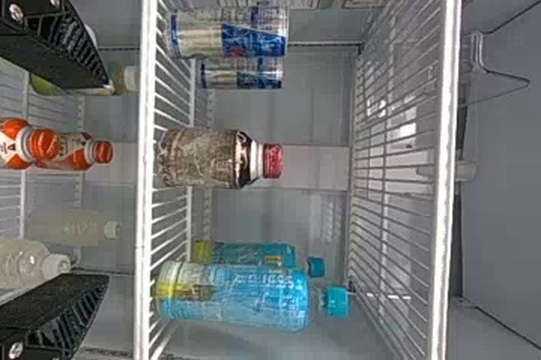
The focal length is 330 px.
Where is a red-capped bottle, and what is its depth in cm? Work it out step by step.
Location: (83, 152)
Edge pixels: (74, 132), (74, 170)
Span in the image = 170 - 132 = 38 px
Real span ≈ 6.1 cm
Distance from the camera = focal length · real span / span in the image = 330 · 6.1 / 38 = 53.0 cm
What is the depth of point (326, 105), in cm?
63.7
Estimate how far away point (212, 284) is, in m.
0.348
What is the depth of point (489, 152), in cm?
51.9
